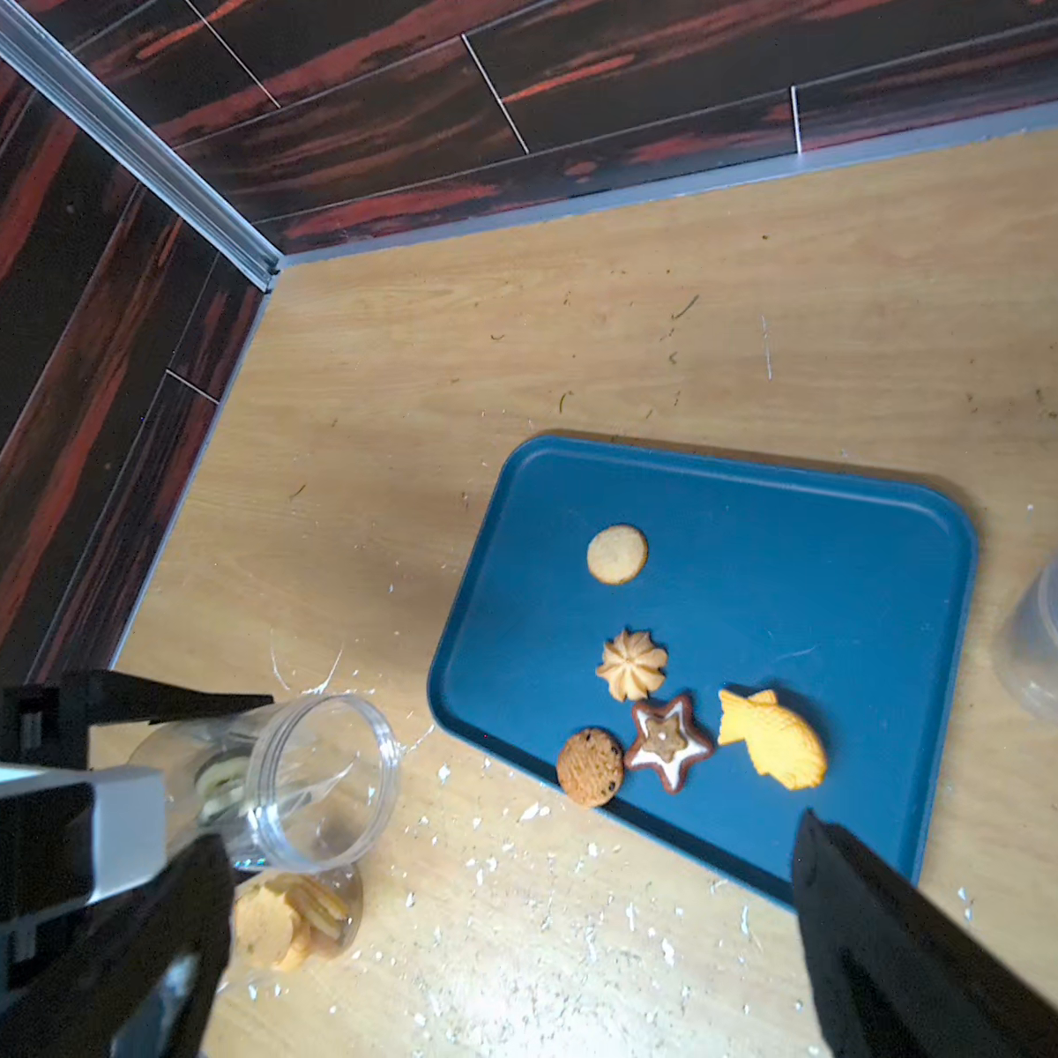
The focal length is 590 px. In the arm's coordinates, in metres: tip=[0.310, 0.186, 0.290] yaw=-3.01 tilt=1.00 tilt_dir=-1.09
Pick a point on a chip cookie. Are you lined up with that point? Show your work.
Chip cookie: at (591, 768)
Where the gripper would land if it went straight down: (755, 844)
Error right in the picture ≈ -0.085 m
Error up in the picture ≈ 0.036 m
Picture right, in the arm's axes = (cos(yaw), sin(yaw)) = (cos(-3.01), sin(-3.01)) = (-0.991, -0.131)
Picture up, in the arm's axes = (-sin(yaw), cos(yaw)) = (0.131, -0.991)
Move = error right · picture right + error up · picture up = -0.085 · (-0.991, -0.131) + 0.036 · (0.131, -0.991) = (0.089, -0.025) m
Target = tip + move = (0.310, 0.186) + (0.089, -0.025) = (0.399, 0.161) m
Distance to move = √(0.089² + (-0.025)²) = 0.092 m
Lined up (within 0.02 m)? 0.092 ≥ 0.02, so no
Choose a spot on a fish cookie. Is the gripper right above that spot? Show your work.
Fish cookie: at (773, 738)
Where the gripper would land if it went straight down: (755, 844)
Error right in the picture ≈ 0.019 m
Error up in the picture ≈ 0.047 m
Picture right, in the arm's axes = (cos(yaw), sin(yaw)) = (cos(-3.01), sin(-3.01)) = (-0.991, -0.131)
Picture up, in the arm's axes = (-sin(yaw), cos(yaw)) = (0.131, -0.991)
Move = error right · picture right + error up · picture up = 0.019 · (-0.991, -0.131) + 0.047 · (0.131, -0.991) = (-0.013, -0.049) m
Target = tip + move = (0.310, 0.186) + (-0.013, -0.049) = (0.297, 0.137) m
Distance to move = √((-0.013)² + (-0.049)²) = 0.051 m
Lined up (within 0.02 m)? 0.051 ≥ 0.02, so no
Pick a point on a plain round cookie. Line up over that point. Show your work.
Plain round cookie: at (616, 552)
Where the gripper would land if it went straight down: (755, 844)
Error right in the picture ≈ -0.061 m
Error up in the picture ≈ 0.165 m
Picture right, in the arm's axes = (cos(yaw), sin(yaw)) = (cos(-3.01), sin(-3.01)) = (-0.991, -0.131)
Picture up, in the arm's axes = (-sin(yaw), cos(yaw)) = (0.131, -0.991)
Move = error right · picture right + error up · picture up = -0.061 · (-0.991, -0.131) + 0.165 · (0.131, -0.991) = (0.082, -0.156) m
Target = tip + move = (0.310, 0.186) + (0.082, -0.156) = (0.392, 0.030) m
Distance to move = √(0.082² + (-0.156)²) = 0.176 m
Already lined up (within 0.02 m)? 0.176 ≥ 0.02, so no
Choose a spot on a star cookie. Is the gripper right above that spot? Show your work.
Star cookie: at (667, 742)
Where the gripper would land if it went straight down: (755, 844)
Error right in the picture ≈ -0.037 m
Error up in the picture ≈ 0.048 m
Picture right, in the arm's axes = (cos(yaw), sin(yaw)) = (cos(-3.01), sin(-3.01)) = (-0.991, -0.131)
Picture up, in the arm's axes = (-sin(yaw), cos(yaw)) = (0.131, -0.991)
Move = error right · picture right + error up · picture up = -0.037 · (-0.991, -0.131) + 0.048 · (0.131, -0.991) = (0.043, -0.043) m
Target = tip + move = (0.310, 0.186) + (0.043, -0.043) = (0.353, 0.143) m
Distance to move = √(0.043² + (-0.043)²) = 0.061 m
Lined up (within 0.02 m)? 0.061 ≥ 0.02, so no
